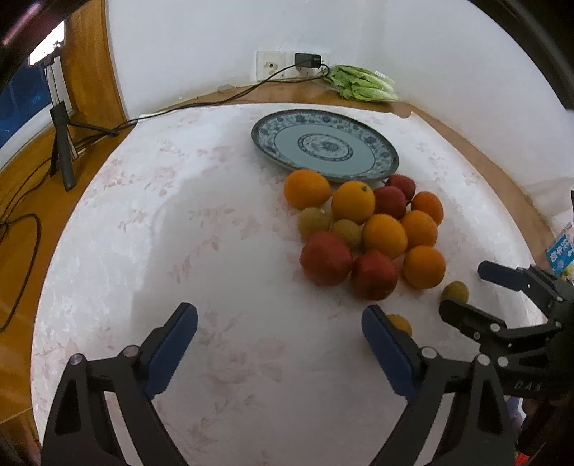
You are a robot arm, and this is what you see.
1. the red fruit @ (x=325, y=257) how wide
3.1 cm
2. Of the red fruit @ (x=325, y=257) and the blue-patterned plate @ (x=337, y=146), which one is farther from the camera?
the blue-patterned plate
